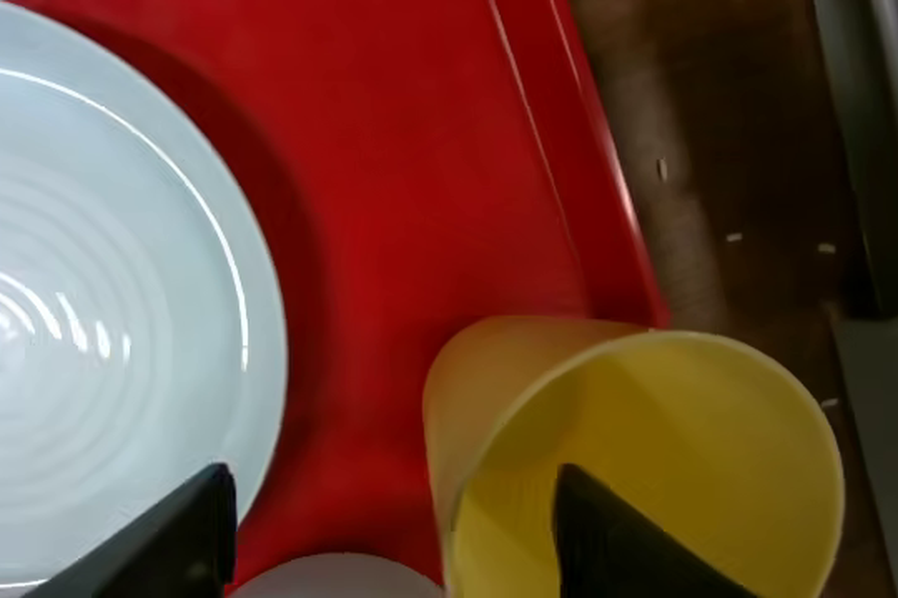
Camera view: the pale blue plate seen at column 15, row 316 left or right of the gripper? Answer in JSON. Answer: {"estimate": "left"}
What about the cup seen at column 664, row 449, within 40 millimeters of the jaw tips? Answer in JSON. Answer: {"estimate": false}
